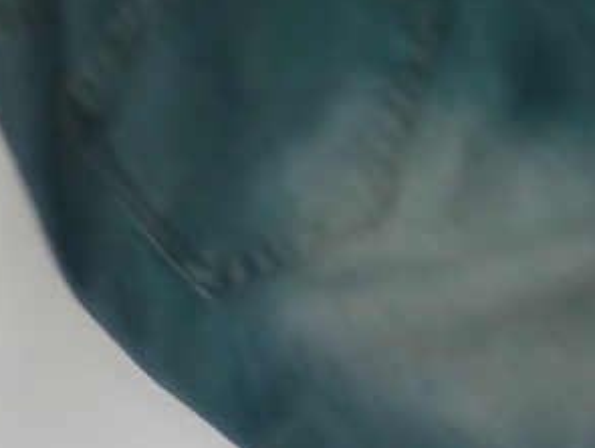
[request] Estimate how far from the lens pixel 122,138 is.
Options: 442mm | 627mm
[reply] 442mm
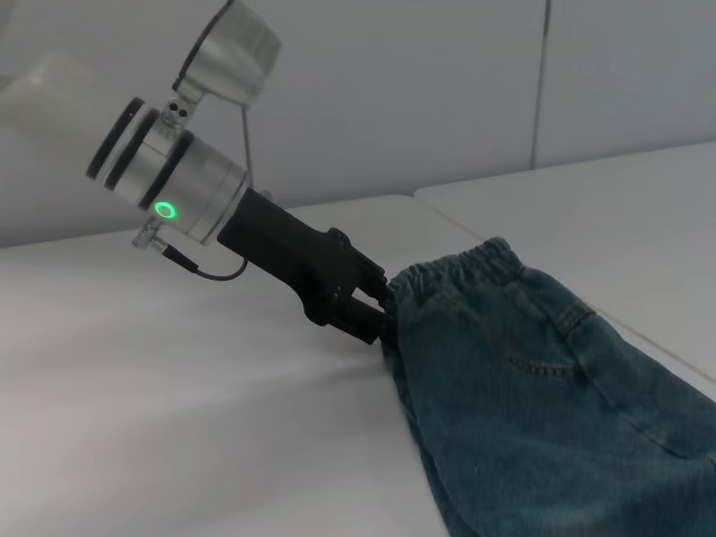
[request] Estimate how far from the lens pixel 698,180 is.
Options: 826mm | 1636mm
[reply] 826mm
